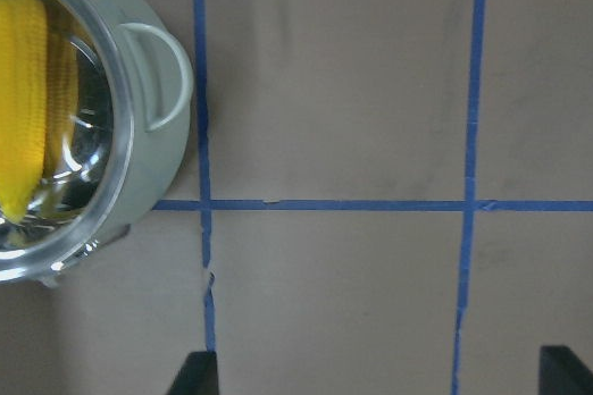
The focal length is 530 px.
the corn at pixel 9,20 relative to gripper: Left: 25 centimetres, up: 14 centimetres, forward: 23 centimetres.
